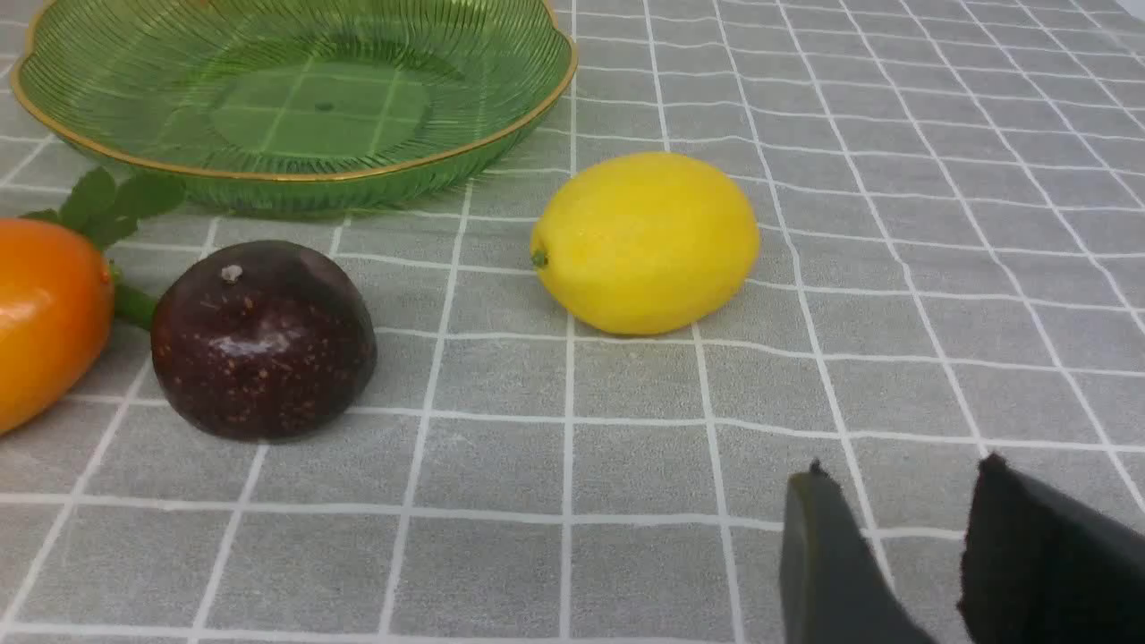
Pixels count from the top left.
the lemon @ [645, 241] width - 0.079 m
